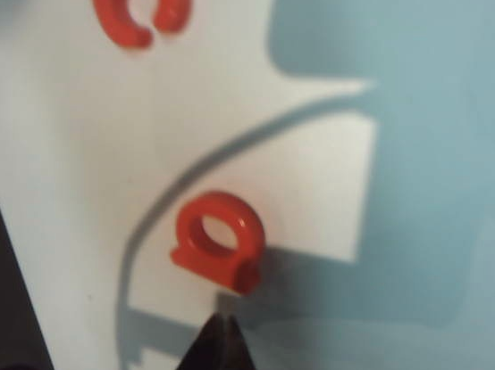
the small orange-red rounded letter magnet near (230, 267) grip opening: 2.3 cm
